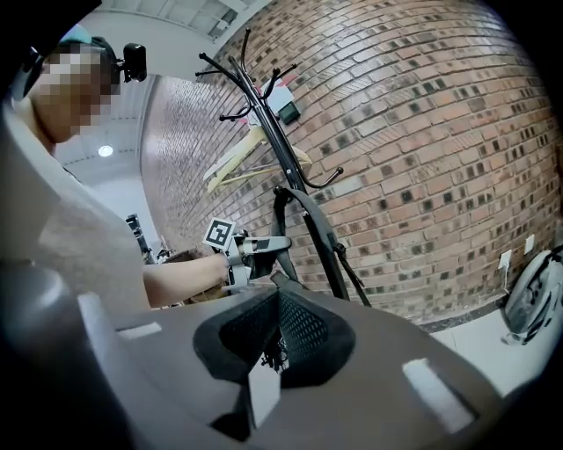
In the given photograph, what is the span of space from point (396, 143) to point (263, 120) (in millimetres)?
482

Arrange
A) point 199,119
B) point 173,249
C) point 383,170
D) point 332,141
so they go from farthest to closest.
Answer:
1. point 173,249
2. point 199,119
3. point 332,141
4. point 383,170

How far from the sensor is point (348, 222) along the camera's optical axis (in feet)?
1.817

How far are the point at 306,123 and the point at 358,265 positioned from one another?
2.331 ft

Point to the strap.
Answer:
(322, 224)

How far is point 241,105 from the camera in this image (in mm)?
638

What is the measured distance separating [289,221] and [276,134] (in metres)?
0.449

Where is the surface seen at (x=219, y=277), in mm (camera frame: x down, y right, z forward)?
(124, -144, 278)

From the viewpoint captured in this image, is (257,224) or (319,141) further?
(257,224)

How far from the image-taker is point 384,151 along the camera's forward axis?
0.392 metres

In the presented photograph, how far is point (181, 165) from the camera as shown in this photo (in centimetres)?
124.6

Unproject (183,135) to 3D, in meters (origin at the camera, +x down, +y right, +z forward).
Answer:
(-0.945, -1.060, 1.079)

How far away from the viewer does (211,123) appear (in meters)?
0.812

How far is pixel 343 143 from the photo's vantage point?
0.463 m

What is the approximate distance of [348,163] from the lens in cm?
47.9

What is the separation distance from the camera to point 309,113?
0.484 meters

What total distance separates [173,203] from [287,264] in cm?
224.0
